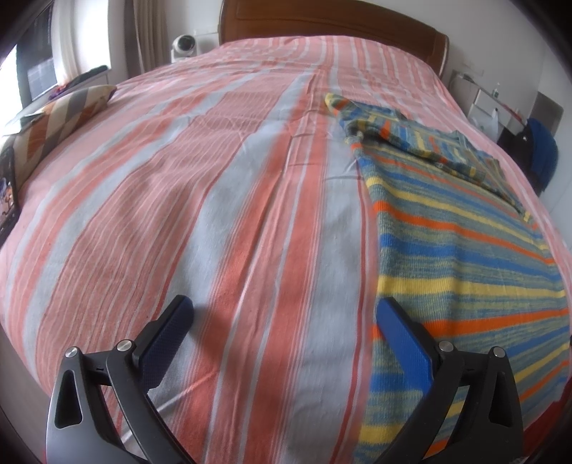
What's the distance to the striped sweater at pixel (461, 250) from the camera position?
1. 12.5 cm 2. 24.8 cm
1.
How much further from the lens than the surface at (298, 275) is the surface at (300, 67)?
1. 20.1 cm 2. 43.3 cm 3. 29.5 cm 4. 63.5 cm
2.
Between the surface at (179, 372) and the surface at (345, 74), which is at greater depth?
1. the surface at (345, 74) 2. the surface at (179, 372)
1.
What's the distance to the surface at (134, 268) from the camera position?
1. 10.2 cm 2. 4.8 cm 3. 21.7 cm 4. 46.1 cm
1.
